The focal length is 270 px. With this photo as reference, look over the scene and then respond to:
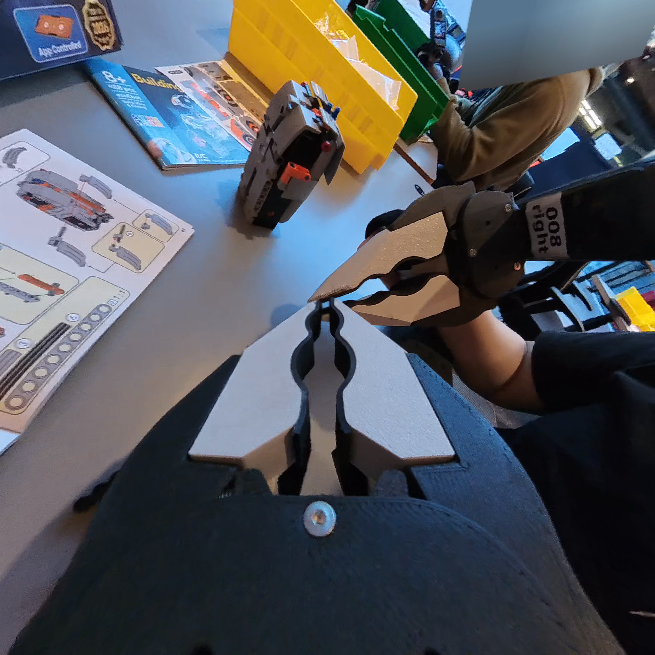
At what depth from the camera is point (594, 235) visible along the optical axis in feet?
0.48

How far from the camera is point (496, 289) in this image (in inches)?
7.64

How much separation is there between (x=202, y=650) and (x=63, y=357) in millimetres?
177

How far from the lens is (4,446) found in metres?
0.13

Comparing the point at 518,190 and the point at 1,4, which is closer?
the point at 1,4

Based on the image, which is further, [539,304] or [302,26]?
[539,304]

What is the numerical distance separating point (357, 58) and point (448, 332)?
0.51m

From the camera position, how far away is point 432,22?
1.18m

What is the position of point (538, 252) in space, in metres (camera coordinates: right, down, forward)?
(0.143, -0.051, 0.187)

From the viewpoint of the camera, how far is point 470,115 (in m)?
1.02

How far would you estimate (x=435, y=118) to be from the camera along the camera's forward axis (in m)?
0.82

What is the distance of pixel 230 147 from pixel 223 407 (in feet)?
1.13

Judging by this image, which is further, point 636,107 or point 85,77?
point 636,107

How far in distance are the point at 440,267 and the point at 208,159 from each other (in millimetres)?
263

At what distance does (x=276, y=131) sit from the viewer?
9.03 inches

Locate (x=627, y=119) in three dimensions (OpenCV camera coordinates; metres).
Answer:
(4.901, -3.396, 4.489)

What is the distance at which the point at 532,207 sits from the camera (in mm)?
180

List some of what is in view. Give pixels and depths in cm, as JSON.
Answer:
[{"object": "partly built grey model", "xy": [290, 156], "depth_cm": 23.1}, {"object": "small blue booklet", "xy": [159, 117], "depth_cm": 27.4}]
